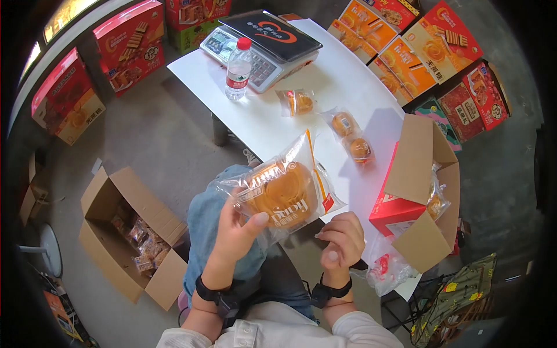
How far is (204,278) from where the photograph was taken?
0.769 feet

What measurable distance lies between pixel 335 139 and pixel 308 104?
0.477ft

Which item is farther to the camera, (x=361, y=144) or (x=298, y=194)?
(x=361, y=144)

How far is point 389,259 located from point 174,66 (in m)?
0.95

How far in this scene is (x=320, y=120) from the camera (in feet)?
1.84

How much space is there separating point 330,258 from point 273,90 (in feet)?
1.70

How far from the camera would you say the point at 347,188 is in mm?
526

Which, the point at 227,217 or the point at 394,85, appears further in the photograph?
the point at 394,85

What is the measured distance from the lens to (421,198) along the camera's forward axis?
33.1cm

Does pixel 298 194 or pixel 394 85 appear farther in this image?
pixel 394 85

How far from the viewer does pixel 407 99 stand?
37.61 inches

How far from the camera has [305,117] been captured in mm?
545

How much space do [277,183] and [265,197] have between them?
0.02m

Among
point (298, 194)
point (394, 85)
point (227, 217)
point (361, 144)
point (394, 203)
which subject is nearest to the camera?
point (298, 194)

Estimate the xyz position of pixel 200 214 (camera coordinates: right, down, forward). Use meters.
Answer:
(-0.147, 0.086, 0.310)

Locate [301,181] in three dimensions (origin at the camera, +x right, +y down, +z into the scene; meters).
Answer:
(0.024, 0.012, 0.178)

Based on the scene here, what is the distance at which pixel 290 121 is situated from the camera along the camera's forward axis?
0.53m

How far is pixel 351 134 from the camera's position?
544mm

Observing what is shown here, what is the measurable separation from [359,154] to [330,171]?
12.4cm

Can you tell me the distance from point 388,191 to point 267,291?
0.39m

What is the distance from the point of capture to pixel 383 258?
405 mm

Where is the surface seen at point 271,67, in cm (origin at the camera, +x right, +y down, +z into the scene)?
(-1.8, -31.5, 48.4)

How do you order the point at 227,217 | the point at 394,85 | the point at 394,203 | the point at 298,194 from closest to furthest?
1. the point at 298,194
2. the point at 227,217
3. the point at 394,203
4. the point at 394,85
